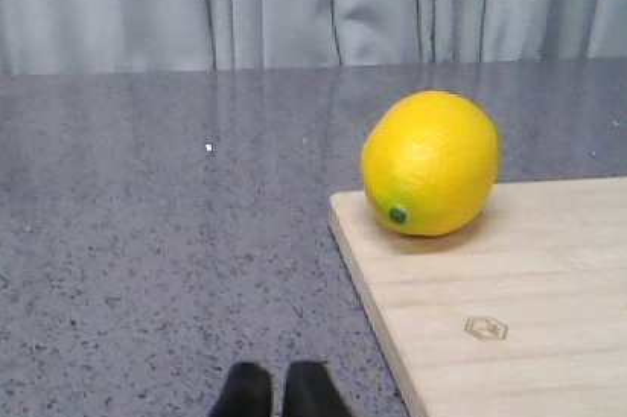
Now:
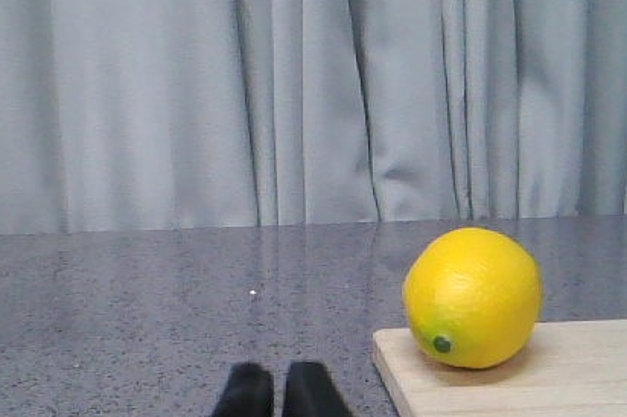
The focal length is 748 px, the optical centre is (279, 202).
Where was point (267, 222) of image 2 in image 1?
[222, 66]
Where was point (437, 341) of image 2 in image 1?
[393, 212]
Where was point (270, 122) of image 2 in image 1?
out of view
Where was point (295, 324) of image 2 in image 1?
[252, 183]
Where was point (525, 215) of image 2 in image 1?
[488, 58]
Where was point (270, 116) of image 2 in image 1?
out of view
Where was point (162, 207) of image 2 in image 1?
[111, 48]
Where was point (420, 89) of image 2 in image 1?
out of view
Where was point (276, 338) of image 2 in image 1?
[232, 199]
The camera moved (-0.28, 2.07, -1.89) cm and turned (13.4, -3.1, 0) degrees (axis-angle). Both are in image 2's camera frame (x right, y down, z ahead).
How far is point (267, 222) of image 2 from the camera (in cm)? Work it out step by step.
Match in image 1: (222, 66)
Lens distortion: small
With the camera's turn undone = (222, 66) rotated by (-13.4, 3.1, 0) degrees = (263, 243)
Shift in y = 243 − 222 = 21 px
Pixels from centre = 243 − 202 = 41 px
Depth = (focal length × move down − pixels from centre × move ahead) / shift = (748 × 2.07 − 41 × (-1.89)) / 21 = (1548.36 − (-77.49)) / 21 = 1625.85 / 21 = 77.4 cm
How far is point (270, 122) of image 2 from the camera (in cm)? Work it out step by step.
Match in image 1: out of view, so can't triangulate
Depth by eye ≈ 75.9 cm
